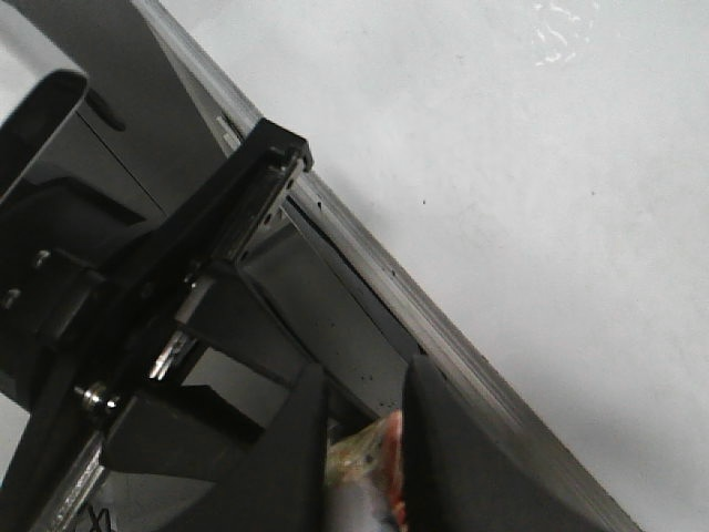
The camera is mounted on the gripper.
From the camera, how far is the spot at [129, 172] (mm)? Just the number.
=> 1130
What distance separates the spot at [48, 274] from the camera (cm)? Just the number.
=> 14.9
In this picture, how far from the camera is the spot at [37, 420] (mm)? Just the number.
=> 150
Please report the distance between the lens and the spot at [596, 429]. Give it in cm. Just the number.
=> 20.4
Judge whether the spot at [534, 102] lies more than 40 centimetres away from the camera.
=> Nope.
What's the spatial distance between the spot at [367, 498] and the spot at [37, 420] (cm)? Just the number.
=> 10.4
